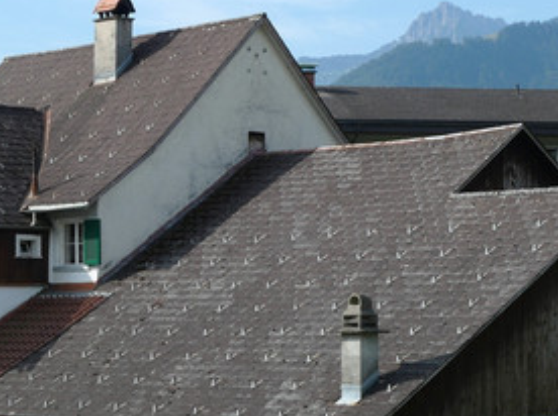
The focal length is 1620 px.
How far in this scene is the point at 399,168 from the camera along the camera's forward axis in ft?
113

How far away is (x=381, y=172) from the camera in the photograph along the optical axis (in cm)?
3457

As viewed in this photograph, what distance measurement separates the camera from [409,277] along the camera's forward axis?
29.9 metres

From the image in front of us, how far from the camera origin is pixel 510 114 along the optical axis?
234 ft

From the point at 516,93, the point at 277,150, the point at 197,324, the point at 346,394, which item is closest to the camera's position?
the point at 346,394

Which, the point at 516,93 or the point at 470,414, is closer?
the point at 470,414

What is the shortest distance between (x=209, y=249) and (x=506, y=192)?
7.15 meters

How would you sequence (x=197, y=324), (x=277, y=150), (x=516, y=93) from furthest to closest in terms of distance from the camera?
(x=516, y=93), (x=277, y=150), (x=197, y=324)

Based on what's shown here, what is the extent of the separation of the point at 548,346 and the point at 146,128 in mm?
12564

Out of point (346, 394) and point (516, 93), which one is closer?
point (346, 394)

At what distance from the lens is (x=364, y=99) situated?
73.8m

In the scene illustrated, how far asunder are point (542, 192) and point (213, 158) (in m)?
10.1

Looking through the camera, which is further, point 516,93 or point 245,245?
point 516,93

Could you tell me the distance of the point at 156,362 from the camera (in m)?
30.8

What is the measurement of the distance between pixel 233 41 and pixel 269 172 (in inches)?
139

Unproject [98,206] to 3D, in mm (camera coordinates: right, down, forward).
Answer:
(-4027, -22, 36032)

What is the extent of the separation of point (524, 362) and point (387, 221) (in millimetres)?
5149

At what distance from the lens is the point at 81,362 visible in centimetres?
3237

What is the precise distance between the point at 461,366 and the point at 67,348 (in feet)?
31.5

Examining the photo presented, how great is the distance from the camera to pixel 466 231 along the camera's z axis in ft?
100

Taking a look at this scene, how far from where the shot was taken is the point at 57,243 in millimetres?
37531

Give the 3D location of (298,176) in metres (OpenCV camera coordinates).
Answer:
(0.43, -0.70, 36.32)

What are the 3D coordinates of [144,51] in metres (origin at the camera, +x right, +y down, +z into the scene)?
(-3.50, -4.08, 42.14)
